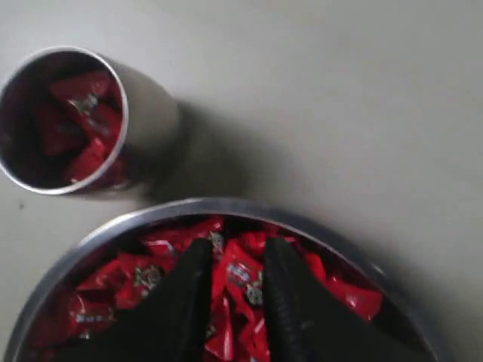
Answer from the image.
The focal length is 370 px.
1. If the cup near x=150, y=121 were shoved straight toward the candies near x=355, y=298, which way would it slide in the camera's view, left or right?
right
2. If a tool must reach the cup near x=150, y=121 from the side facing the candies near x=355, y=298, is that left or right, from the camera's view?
right
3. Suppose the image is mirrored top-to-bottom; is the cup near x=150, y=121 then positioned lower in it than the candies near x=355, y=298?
yes
